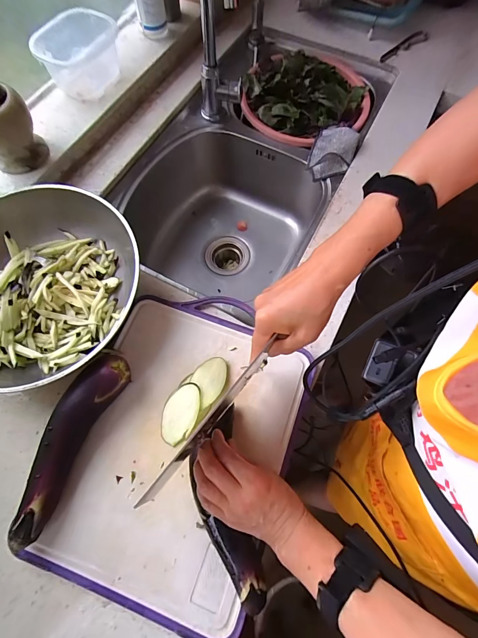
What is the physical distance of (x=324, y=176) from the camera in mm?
678

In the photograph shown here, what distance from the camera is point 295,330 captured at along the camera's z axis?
0.332m

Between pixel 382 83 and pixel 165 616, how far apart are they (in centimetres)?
109.9

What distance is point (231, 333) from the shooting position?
0.504m

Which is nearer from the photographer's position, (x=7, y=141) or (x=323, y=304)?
(x=323, y=304)

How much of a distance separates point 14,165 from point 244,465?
0.634m

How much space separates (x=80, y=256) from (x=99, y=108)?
34.4 cm

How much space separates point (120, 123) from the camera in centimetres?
67.7

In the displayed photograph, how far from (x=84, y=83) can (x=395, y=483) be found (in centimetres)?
87.7

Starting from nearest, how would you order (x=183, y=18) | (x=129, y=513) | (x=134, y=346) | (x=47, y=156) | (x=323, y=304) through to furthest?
(x=323, y=304), (x=129, y=513), (x=134, y=346), (x=47, y=156), (x=183, y=18)

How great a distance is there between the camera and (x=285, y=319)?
32.6 cm

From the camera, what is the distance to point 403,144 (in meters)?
0.694

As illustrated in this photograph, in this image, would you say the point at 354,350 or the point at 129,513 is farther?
the point at 354,350

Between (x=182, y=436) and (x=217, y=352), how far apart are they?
0.422 feet

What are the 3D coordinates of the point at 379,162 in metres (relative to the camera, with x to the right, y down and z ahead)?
(0.289, -0.321, 0.663)

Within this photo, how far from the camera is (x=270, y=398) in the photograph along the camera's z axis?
46.7 centimetres

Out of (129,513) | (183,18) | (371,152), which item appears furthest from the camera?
(183,18)

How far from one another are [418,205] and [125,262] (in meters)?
0.425

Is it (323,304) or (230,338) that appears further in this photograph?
(230,338)

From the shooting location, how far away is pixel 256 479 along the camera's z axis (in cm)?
35.1

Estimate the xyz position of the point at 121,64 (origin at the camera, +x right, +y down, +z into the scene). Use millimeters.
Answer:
(-245, -528, 667)

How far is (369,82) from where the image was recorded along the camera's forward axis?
30.71 inches

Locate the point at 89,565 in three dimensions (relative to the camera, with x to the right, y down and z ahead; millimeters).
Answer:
(-182, 300, 394)
